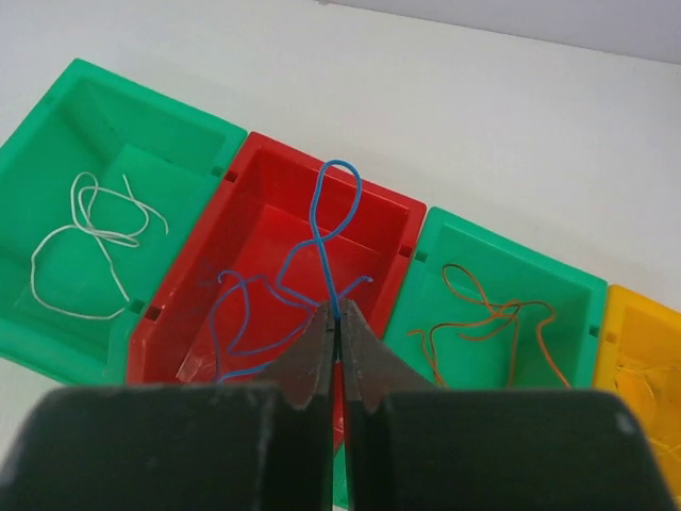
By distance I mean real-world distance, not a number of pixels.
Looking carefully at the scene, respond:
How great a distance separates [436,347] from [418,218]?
0.105m

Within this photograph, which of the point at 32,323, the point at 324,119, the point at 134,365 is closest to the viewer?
the point at 134,365

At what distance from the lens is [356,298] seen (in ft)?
0.996

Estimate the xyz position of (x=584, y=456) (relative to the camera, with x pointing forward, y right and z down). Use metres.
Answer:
(0.030, 0.018, 0.014)

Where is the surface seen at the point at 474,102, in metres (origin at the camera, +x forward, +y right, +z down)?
(0.383, 0.123, -0.147)

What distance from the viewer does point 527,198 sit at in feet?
1.174

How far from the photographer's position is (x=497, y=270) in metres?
0.272

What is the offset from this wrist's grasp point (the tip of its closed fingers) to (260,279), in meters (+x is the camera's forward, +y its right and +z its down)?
(0.153, -0.058, -0.004)

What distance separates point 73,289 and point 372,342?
0.264 metres

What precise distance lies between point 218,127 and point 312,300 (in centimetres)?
13.2

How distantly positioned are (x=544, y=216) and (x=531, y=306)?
0.345ft

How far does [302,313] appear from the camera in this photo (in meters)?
0.298

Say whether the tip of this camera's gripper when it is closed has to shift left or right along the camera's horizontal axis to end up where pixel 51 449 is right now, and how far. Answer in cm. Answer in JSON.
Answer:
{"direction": "left", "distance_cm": 2.0}

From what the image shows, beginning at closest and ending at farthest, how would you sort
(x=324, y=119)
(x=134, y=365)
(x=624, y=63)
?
(x=134, y=365)
(x=324, y=119)
(x=624, y=63)

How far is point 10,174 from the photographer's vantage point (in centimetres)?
23.4

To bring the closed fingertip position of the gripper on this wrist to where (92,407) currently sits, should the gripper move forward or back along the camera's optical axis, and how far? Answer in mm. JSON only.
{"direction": "back", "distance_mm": 117}

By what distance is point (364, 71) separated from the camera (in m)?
0.379

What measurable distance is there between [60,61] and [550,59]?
45.2 centimetres

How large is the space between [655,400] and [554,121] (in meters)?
0.251

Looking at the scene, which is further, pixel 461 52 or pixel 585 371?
pixel 461 52

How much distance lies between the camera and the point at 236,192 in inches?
9.70

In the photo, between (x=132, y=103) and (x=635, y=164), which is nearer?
(x=132, y=103)

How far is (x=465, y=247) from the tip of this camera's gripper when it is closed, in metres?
0.141

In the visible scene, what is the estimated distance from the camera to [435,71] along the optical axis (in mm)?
389

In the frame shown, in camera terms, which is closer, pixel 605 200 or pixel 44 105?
pixel 44 105

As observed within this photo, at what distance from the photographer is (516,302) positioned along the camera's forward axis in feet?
0.960

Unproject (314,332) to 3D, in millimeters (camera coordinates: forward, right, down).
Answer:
(112, -7, 19)
